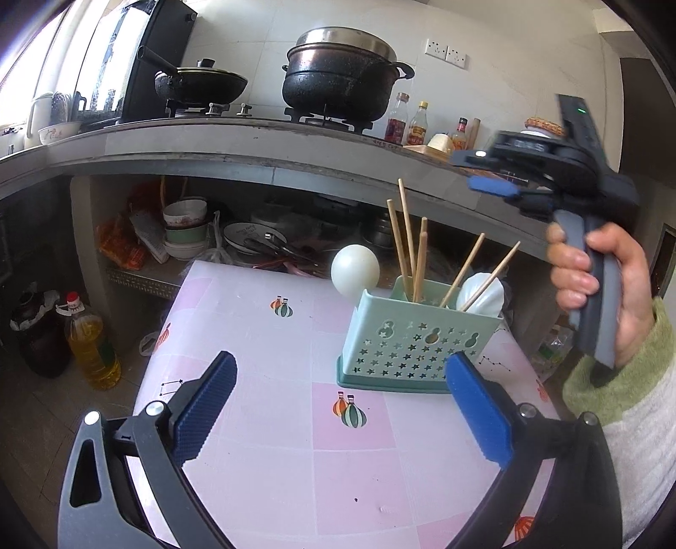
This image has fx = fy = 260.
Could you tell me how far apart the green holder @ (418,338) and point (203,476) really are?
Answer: roughly 27.6 cm
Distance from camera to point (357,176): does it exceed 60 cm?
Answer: no
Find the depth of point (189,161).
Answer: roughly 41.3 cm
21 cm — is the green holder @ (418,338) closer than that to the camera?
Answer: no
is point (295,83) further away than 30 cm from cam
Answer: yes
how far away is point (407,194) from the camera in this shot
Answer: roughly 41.2 cm
